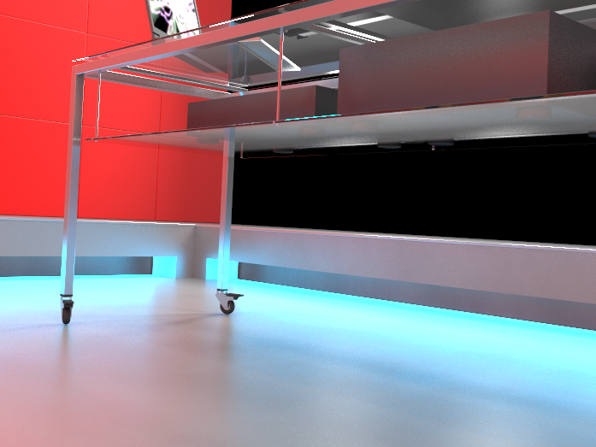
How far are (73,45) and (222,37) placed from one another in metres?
2.71

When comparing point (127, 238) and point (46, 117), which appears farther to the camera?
point (46, 117)

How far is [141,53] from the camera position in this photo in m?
1.71

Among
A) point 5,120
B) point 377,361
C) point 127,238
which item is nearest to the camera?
point 377,361

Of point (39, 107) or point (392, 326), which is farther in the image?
point (39, 107)

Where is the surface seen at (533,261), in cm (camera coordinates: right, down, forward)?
(71, 11, 235)

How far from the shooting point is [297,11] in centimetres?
135

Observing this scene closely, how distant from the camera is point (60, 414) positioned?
1.09m

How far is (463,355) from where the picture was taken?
1.82 m

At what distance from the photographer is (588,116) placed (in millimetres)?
1173

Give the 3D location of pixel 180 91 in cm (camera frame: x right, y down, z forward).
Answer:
(-34, -38, 217)

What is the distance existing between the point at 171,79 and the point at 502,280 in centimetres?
120

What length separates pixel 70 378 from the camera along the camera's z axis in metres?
1.33

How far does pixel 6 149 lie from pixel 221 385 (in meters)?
2.79

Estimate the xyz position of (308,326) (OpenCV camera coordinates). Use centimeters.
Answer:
(3, 29, 214)

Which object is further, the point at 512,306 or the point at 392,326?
the point at 512,306

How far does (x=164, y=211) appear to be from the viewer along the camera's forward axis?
4392 mm

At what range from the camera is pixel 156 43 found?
1.69m

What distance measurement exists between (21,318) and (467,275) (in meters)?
1.39

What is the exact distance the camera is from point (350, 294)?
3132 mm

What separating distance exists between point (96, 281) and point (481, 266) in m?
1.57

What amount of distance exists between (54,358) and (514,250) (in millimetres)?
1477

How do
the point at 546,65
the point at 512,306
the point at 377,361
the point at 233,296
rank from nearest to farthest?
the point at 546,65
the point at 377,361
the point at 233,296
the point at 512,306
